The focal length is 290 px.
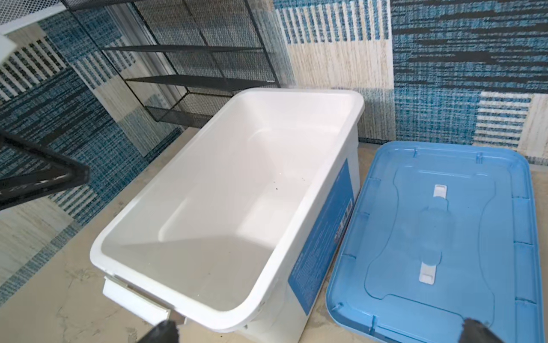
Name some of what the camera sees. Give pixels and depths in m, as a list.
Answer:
- large white bin (95, 251): 0.356 m

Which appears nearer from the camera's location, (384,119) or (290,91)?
(290,91)

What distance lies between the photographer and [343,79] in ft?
1.81

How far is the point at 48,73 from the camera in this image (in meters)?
0.69

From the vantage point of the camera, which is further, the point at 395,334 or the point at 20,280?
the point at 20,280

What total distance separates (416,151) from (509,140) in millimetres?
151

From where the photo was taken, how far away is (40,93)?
2.258ft

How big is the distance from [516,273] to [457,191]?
13.7 centimetres

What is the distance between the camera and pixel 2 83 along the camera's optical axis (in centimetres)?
64.6

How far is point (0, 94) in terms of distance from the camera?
645mm

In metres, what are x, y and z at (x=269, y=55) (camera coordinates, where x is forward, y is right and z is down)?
(0.620, -0.004, -0.227)

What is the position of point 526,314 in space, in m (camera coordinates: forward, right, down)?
(0.287, 0.288, 0.153)

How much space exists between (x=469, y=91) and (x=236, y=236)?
45.4 cm

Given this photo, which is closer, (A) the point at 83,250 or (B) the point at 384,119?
(B) the point at 384,119

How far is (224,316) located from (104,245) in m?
0.20

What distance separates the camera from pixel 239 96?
1.672 ft

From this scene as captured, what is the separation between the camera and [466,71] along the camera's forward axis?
0.41 meters

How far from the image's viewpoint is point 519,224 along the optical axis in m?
0.35
